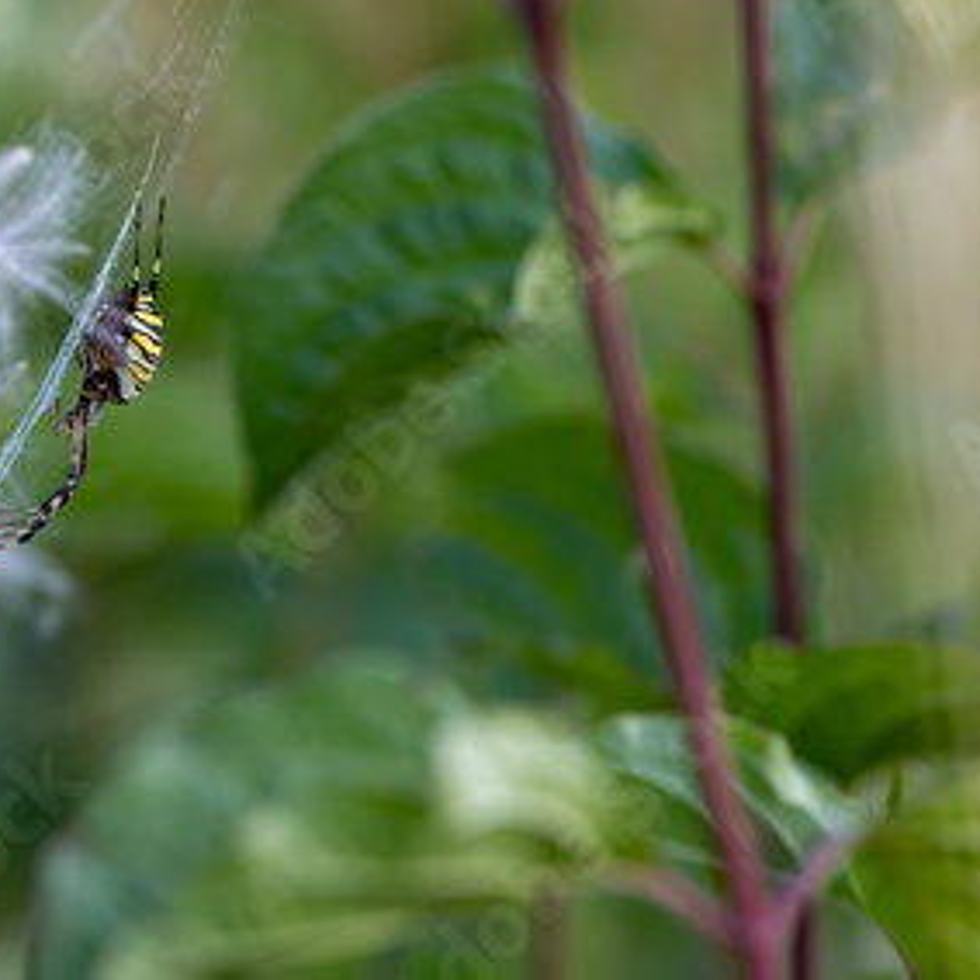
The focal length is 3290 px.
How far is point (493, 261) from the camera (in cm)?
38.5
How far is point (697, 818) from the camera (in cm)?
35.2
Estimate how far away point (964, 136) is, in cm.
35.6
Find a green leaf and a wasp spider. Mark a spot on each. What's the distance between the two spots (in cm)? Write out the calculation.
Green leaf: at (410, 257), depth ≈ 38.4 cm
Wasp spider: at (102, 382), depth ≈ 33.6 cm
Gap across the image ≈ 3.4 cm
Depth gap = 38.4 - 33.6 = 4.8 cm
Straight-line distance = sqrt(gap across the image^2 + depth gap^2) = sqrt(3.4^2 + 4.8^2) = 5.9 cm
